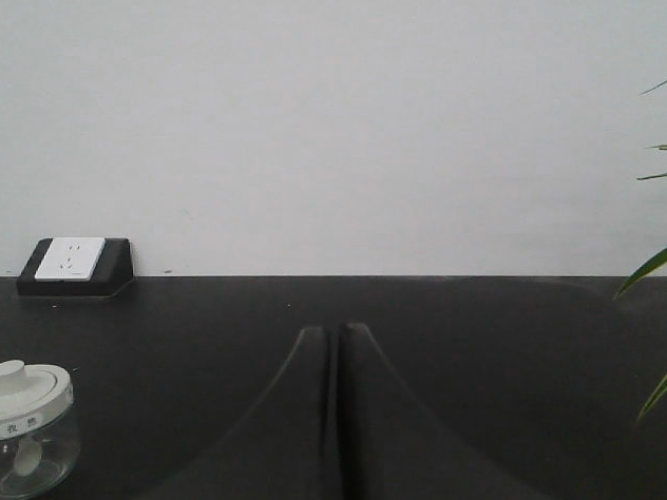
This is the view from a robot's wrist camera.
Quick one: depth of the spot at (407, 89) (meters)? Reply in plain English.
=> Approximately 0.802 m.
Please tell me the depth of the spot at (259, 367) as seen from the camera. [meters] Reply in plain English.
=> The camera is 0.607 m from the spot at (259, 367).
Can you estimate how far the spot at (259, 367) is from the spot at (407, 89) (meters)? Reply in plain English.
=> About 0.475 m.
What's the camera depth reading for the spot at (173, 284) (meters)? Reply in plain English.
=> It's 0.865 m away.
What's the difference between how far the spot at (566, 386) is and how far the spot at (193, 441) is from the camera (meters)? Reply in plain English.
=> By about 0.083 m.
